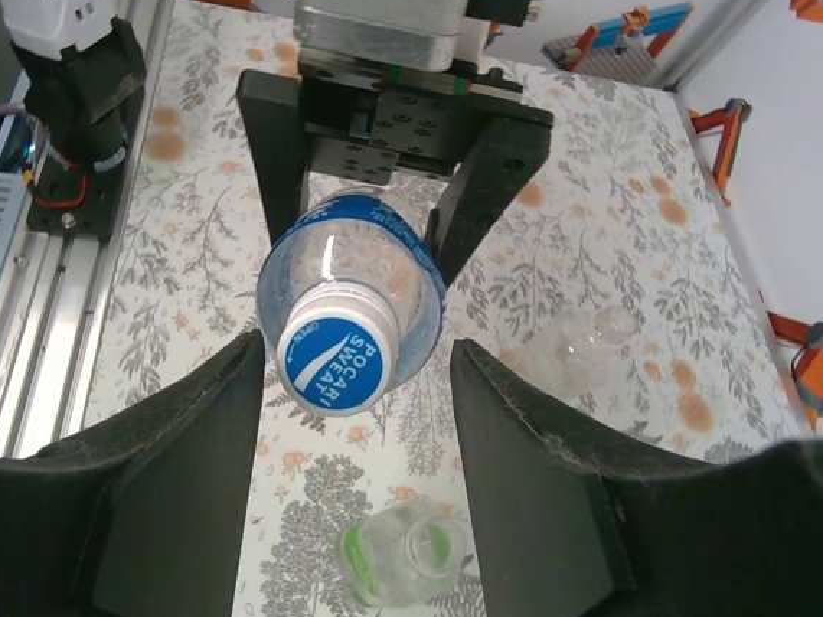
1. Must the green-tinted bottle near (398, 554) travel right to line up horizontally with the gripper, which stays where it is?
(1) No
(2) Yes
1
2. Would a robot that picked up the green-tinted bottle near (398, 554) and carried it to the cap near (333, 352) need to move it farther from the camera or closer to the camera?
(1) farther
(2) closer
2
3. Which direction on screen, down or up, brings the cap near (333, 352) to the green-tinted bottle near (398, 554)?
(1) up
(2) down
2
